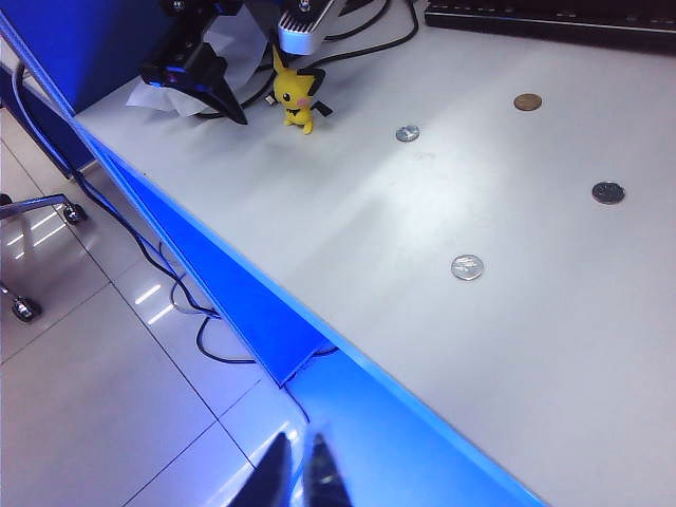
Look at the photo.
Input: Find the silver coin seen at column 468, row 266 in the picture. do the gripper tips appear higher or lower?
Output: lower
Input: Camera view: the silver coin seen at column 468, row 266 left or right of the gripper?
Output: right
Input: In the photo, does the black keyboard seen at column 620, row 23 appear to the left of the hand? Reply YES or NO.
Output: NO
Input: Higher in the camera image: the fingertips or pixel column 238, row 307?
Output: pixel column 238, row 307
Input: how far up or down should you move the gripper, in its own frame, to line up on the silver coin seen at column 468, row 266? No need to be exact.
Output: 0.08 m down
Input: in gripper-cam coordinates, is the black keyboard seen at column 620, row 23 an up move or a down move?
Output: up
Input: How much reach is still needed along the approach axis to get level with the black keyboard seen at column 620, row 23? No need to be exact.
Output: 0.36 m
